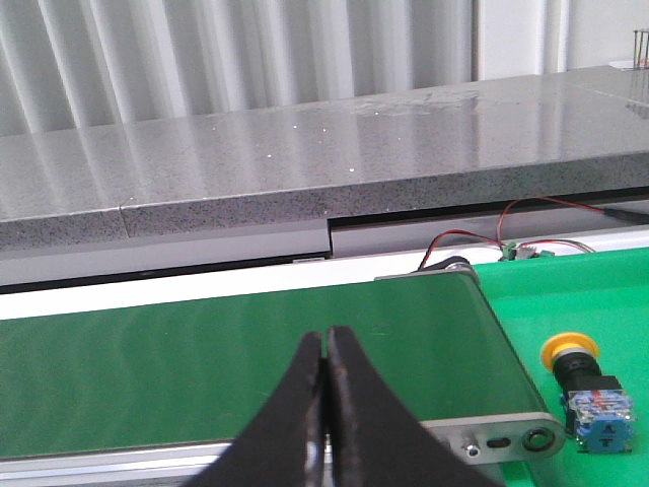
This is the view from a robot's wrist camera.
Question: What's the minimum gripper opening that fits around the button (millimeters)?
Answer: 37 millimeters

Question: Depth estimate for the dark green conveyor belt, please. In millimeters, please.
Answer: 324 millimeters

Question: What is the true length of the button, not its size in pixels (millimeters)?
Answer: 82 millimeters

